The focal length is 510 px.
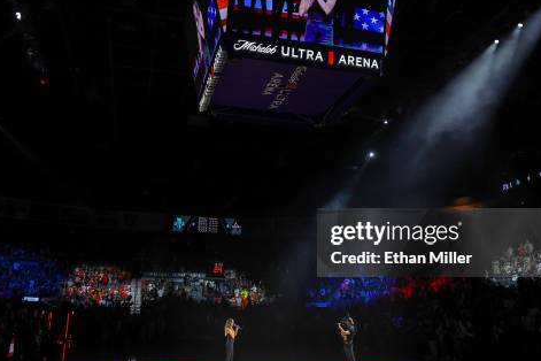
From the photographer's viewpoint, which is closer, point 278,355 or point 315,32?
point 315,32

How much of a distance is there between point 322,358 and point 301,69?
1398 centimetres

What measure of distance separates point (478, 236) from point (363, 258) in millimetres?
5236

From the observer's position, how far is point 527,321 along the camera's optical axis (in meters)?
14.1

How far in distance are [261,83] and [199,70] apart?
984 mm

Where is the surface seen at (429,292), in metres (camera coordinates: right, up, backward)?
(6.21, -4.39, -20.47)

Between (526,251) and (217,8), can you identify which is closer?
(217,8)

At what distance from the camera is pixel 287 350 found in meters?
20.8

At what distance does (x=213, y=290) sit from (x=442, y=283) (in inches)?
459

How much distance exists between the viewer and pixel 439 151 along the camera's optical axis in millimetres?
17755

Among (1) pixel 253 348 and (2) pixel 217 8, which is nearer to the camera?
(2) pixel 217 8

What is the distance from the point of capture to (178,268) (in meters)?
26.5

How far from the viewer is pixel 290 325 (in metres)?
24.3

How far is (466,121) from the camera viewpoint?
15.3 metres

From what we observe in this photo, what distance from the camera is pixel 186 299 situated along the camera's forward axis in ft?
80.3

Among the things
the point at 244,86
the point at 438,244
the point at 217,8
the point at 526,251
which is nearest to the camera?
the point at 217,8

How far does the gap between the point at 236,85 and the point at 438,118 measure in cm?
995

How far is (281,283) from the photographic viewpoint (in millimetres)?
27818

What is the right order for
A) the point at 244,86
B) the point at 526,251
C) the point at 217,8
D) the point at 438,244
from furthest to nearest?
the point at 438,244 > the point at 526,251 > the point at 244,86 > the point at 217,8

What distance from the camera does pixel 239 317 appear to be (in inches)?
935

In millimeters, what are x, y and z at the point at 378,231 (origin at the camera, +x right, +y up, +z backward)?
(4289, -2027, -20617)

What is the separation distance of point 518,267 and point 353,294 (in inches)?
345

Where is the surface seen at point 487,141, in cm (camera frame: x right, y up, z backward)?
(672, 120, -1607)
